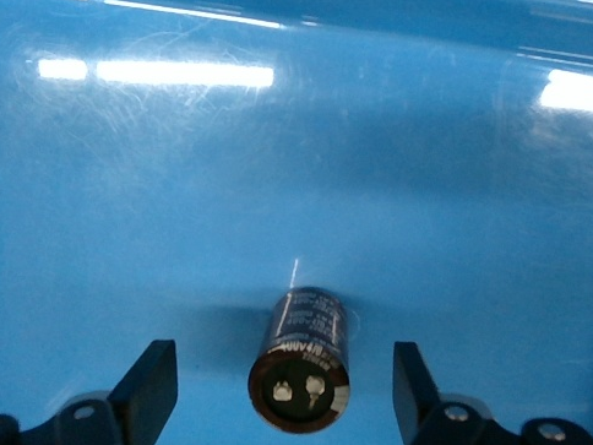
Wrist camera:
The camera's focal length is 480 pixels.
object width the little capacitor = 0.026 m
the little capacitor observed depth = 0.136 m
